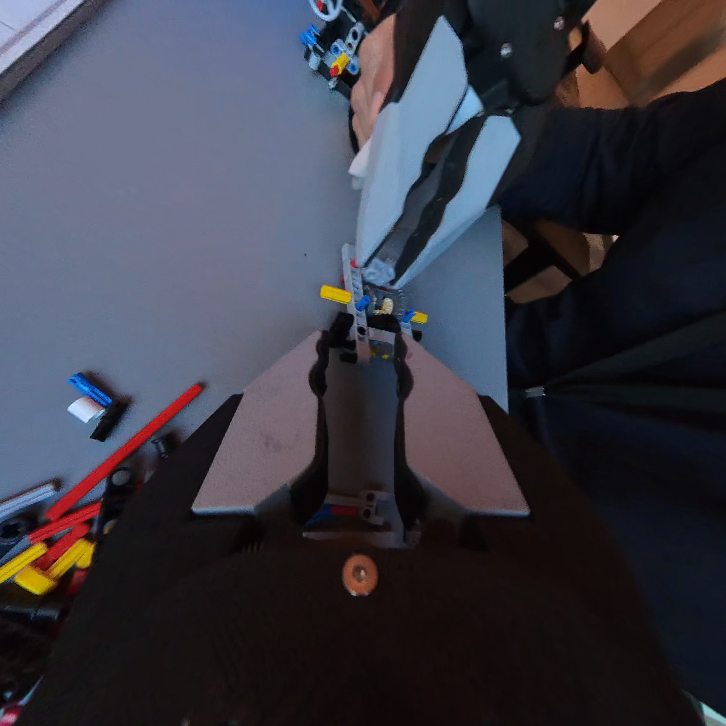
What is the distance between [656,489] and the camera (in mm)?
193

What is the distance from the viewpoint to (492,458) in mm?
74

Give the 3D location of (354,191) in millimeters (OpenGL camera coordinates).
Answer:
(-7, 127, -225)

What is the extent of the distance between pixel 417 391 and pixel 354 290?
3.92 inches

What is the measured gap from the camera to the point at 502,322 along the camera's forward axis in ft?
0.924

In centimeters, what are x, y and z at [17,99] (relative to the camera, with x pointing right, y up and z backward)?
(-15.0, 11.5, -13.3)

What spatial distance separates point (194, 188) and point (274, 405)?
144 mm

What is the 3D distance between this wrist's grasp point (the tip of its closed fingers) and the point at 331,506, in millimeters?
90

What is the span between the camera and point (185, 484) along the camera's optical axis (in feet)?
0.223

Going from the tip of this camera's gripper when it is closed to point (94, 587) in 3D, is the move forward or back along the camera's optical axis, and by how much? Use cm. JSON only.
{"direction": "back", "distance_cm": 10.1}

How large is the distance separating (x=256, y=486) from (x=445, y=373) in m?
0.068

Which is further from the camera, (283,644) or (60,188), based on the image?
(60,188)

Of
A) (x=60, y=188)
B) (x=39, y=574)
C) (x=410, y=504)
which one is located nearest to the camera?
(x=410, y=504)

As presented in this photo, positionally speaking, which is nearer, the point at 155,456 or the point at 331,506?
the point at 155,456

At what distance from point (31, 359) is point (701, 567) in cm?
34.0

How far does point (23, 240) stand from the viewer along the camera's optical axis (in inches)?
4.78

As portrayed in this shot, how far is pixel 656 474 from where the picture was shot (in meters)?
0.195

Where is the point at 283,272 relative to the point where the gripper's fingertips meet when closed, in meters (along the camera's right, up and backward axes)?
(-0.046, 0.038, -0.026)

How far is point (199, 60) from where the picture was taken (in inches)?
7.26

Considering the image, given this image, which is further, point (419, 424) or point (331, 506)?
point (331, 506)

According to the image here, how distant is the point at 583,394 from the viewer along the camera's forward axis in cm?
24.0

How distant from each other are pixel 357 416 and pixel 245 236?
0.120 metres

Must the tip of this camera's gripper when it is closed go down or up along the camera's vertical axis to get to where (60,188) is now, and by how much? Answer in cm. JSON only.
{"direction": "up", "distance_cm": 6.0}

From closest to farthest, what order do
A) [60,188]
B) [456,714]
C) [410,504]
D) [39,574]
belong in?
1. [456,714]
2. [410,504]
3. [39,574]
4. [60,188]

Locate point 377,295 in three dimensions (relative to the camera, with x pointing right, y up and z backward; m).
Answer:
(0.009, 0.040, -0.182)

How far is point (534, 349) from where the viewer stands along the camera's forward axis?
0.971ft

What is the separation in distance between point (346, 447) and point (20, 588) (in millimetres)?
126
